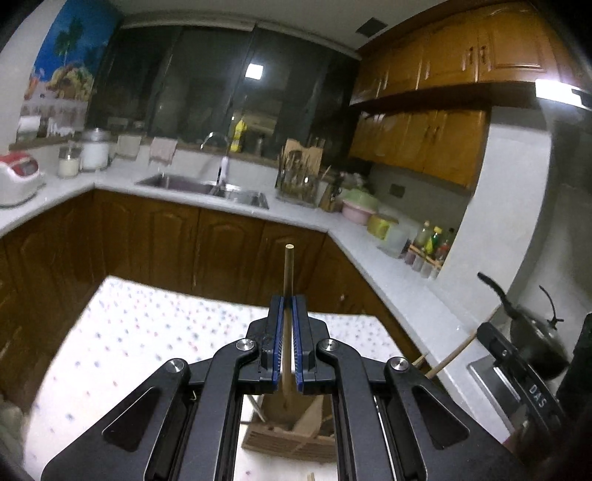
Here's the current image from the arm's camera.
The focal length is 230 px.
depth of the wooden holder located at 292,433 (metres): 0.19
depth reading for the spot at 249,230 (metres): 1.20
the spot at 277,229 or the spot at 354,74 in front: spot at 277,229
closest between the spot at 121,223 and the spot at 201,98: spot at 121,223
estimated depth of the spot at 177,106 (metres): 1.43
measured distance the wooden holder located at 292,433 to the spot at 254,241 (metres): 1.08
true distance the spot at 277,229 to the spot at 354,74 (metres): 1.58
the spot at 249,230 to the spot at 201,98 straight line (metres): 1.19
